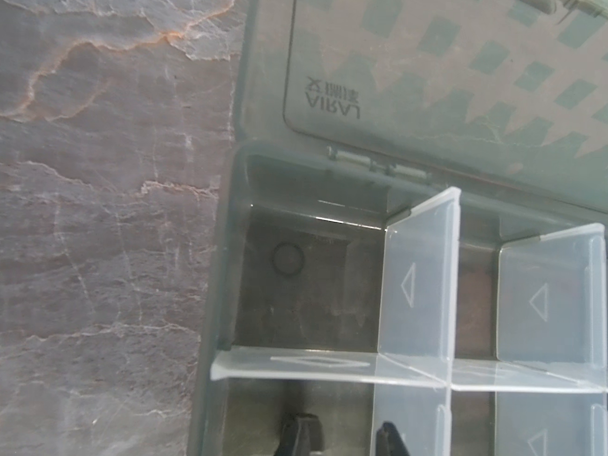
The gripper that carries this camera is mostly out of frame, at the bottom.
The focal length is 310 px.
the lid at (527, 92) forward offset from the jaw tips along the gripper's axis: 16.7 centimetres
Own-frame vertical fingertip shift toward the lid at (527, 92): up
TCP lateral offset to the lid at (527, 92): right 12.6 centimetres
